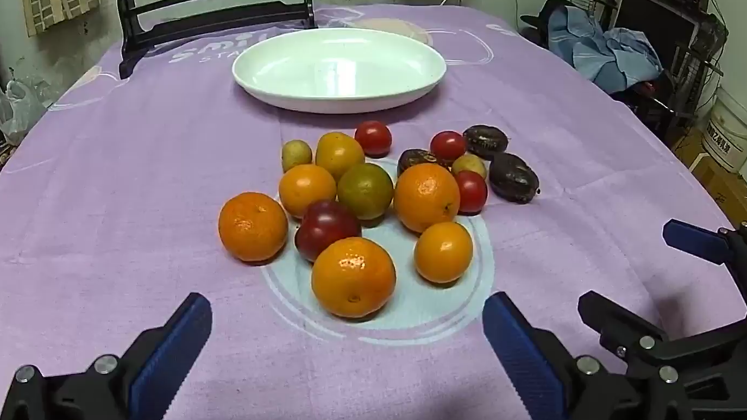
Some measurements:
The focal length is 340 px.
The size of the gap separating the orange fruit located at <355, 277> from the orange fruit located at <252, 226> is 3.7 centimetres.
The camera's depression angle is 46°.
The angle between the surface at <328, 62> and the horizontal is 4°.
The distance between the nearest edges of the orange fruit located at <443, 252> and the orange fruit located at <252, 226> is 7.7 centimetres.
